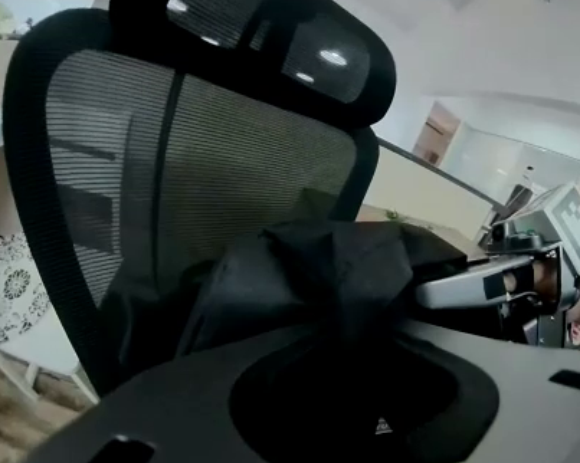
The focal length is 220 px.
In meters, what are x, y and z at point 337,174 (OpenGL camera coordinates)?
(0.086, 0.107, -0.391)

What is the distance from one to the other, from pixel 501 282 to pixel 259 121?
1.085 ft

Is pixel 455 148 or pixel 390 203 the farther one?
pixel 455 148

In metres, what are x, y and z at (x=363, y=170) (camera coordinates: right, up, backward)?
(0.141, 0.121, -0.398)

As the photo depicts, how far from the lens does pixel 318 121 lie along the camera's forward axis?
12.99 inches

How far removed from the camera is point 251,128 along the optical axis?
286 millimetres

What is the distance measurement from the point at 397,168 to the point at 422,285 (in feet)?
2.737

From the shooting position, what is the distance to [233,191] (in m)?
0.305

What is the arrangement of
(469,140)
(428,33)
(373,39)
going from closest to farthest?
(373,39) < (428,33) < (469,140)

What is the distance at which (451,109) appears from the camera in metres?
2.951

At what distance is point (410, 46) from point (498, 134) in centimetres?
232.9

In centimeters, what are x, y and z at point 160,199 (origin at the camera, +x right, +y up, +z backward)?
(-15.4, 3.5, -25.1)

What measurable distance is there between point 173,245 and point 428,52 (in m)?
4.059

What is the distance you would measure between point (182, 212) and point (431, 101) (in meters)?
4.118

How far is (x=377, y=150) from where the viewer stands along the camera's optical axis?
38.7 centimetres

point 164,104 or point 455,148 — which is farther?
point 455,148

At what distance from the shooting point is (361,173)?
0.400 metres

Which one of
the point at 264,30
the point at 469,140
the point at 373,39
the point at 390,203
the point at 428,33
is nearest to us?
the point at 264,30

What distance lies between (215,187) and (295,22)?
23.7cm

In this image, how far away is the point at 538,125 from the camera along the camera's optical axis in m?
1.635

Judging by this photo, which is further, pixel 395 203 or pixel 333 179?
pixel 395 203

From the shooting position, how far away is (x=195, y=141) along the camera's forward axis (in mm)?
251

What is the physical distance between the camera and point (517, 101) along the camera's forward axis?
4.001ft
